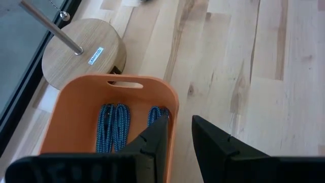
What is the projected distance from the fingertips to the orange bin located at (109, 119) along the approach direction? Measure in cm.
11.8 centimeters.
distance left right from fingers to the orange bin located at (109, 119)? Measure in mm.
From here, 91 millimeters to the left.
